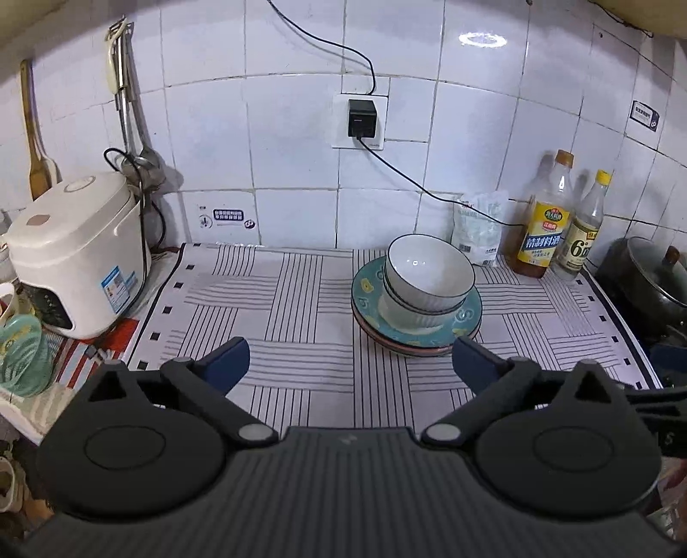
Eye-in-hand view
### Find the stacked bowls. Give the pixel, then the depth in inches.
(430, 275), 17 inches

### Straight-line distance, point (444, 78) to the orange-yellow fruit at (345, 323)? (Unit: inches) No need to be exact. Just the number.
No orange-yellow fruit in view

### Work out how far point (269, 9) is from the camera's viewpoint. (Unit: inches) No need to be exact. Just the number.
14

